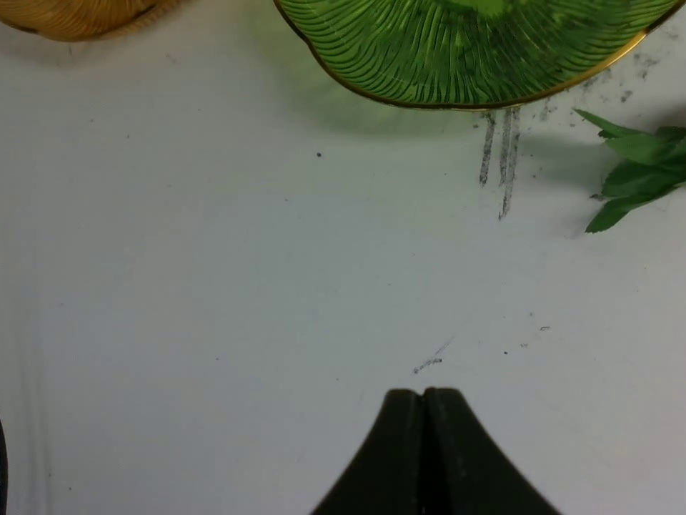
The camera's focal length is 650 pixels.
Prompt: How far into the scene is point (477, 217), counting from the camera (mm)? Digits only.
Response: 347

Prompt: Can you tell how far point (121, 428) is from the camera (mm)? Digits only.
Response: 422

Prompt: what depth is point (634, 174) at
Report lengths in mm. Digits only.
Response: 296

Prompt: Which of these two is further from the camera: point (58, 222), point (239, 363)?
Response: point (58, 222)

